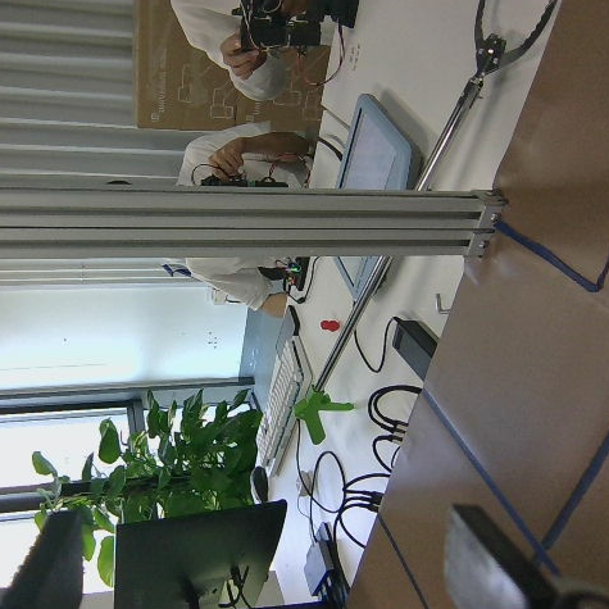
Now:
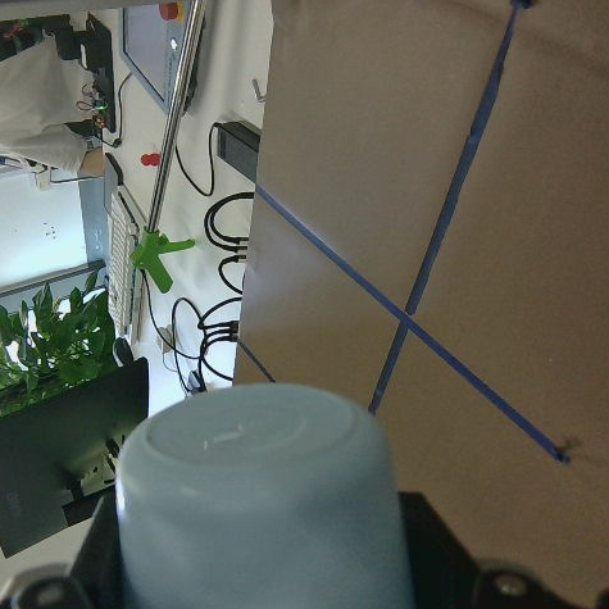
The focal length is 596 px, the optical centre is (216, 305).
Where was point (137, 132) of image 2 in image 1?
[323, 299]
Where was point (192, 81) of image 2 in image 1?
[383, 279]
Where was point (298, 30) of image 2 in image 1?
[483, 283]
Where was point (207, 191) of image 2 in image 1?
[375, 368]
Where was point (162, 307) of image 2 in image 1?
[308, 452]
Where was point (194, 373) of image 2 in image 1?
[325, 525]
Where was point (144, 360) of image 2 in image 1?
[284, 503]
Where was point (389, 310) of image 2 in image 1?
[527, 539]
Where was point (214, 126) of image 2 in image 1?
[394, 319]
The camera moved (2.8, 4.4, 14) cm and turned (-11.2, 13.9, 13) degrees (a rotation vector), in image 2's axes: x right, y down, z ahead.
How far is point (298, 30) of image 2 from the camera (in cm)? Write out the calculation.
Same point in image 1: (483, 283)
Lens distortion: small
With the camera's turn undone = (483, 283) rotated by (11.2, -13.9, -13) degrees = (306, 128)
Disparity in y = 128 - 30 = 98 px
Pixels from centre = 128 - 305 = -177 px
Depth = (focal length × move down - pixels from centre × move ahead) / disparity = (596 × 4.4 - (-177) × 14) / 98 = (2622.4 - (-2478)) / 98 = 5100.4 / 98 = 52.0 cm
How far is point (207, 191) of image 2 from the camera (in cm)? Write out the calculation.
Same point in image 1: (375, 368)
Lens distortion: small
With the camera's turn undone = (375, 368) rotated by (11.2, -13.9, -13) degrees = (224, 231)
Disparity in y = 231 - 191 = 40 px
Pixels from centre = 231 - 305 = -74 px
Depth = (focal length × move down - pixels from centre × move ahead) / disparity = (596 × 4.4 - (-74) × 14) / 40 = (2622.4 - (-1036)) / 40 = 3658.4 / 40 = 91.5 cm
